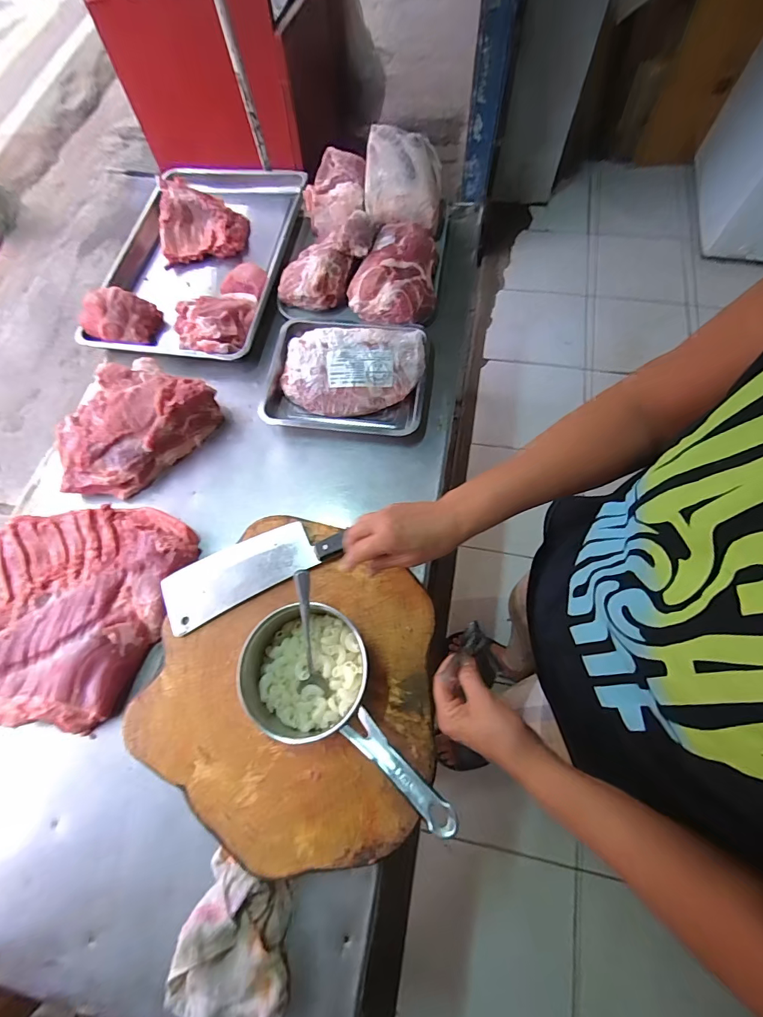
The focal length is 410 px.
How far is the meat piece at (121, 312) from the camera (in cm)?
87.8
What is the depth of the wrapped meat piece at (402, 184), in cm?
88.8
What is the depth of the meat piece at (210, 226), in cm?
97.9
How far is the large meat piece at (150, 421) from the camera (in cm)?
77.1
